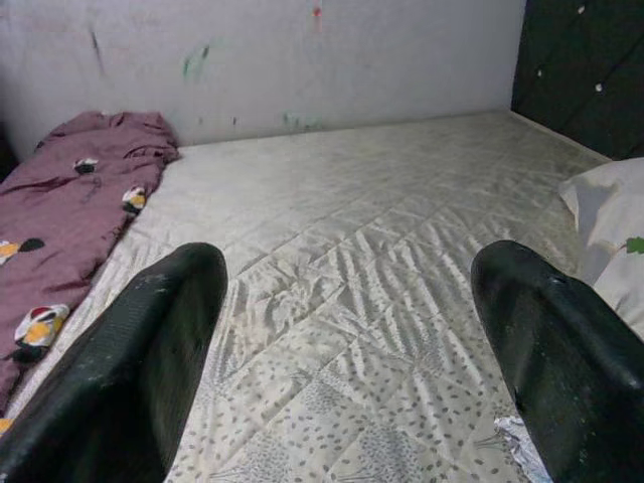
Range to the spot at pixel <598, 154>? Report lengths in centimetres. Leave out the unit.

112.3

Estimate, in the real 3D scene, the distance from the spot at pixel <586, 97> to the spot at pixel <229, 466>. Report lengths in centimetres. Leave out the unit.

127.9

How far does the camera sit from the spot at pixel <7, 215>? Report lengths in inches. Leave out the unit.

40.1

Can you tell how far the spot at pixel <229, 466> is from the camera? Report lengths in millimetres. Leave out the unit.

463

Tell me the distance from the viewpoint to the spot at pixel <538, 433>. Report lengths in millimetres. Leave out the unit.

75

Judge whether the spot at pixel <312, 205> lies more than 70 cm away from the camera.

Yes.

